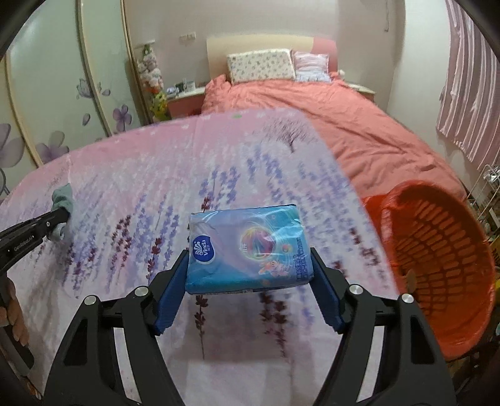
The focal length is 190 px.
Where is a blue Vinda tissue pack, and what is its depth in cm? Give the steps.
Position in the image: (242, 250)
Edges: (189, 254), (307, 245)
Size in pixels = sqrt((307 - 189)^2 + (254 - 245)^2) = 118 px
Actual size ≈ 6.5 cm
Depth = focal length * actual size / size in pixels = 190 * 6.5 / 118 = 10.5 cm
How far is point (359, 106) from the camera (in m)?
1.135
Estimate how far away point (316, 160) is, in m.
0.247
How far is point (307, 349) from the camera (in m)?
0.101
